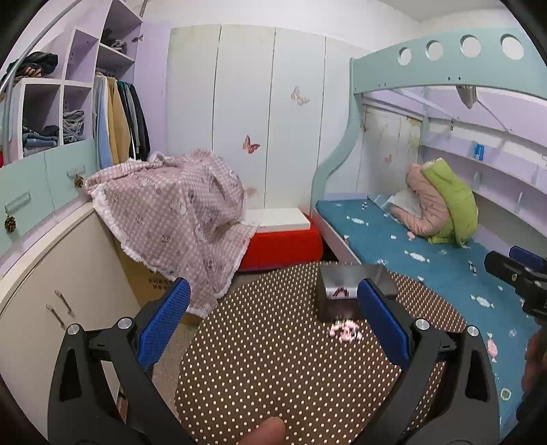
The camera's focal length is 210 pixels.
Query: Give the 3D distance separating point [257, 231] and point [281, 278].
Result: Approx. 0.926 m.
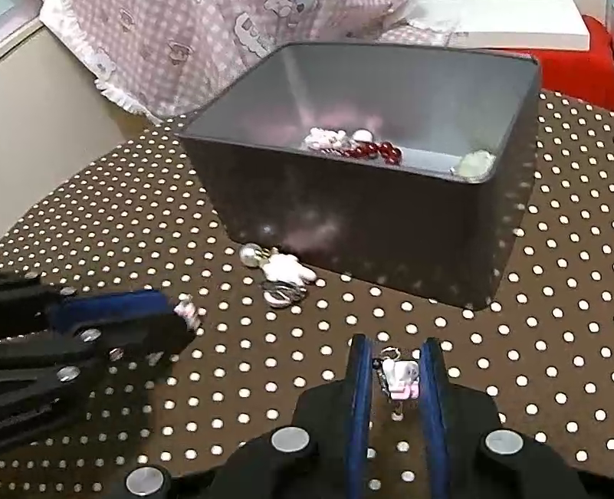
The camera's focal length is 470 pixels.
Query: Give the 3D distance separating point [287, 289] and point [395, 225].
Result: Approx. 0.061 m.
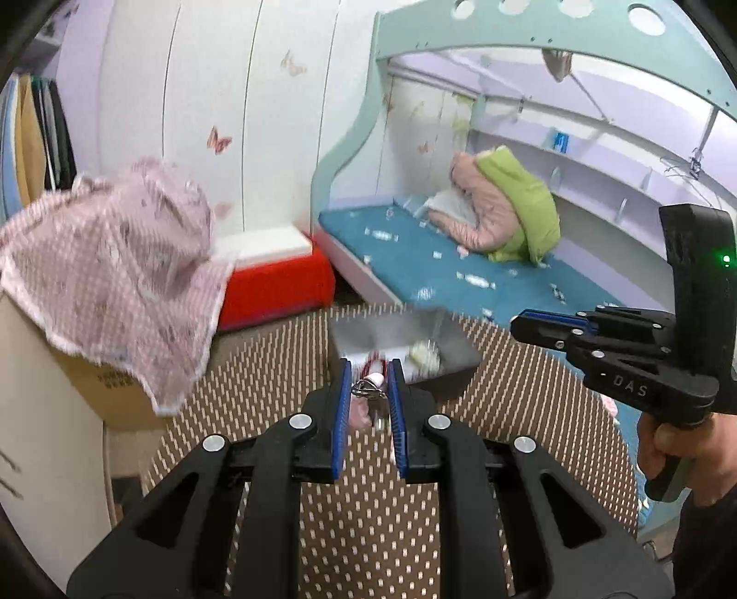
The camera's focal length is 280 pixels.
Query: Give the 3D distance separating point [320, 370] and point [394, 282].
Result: Approx. 0.745 m.
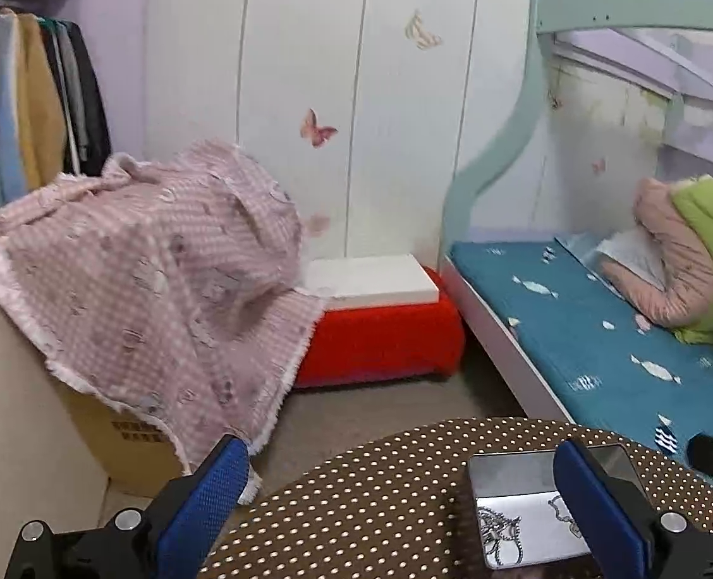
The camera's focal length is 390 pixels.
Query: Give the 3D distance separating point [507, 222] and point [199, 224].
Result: Approx. 1.235 m.
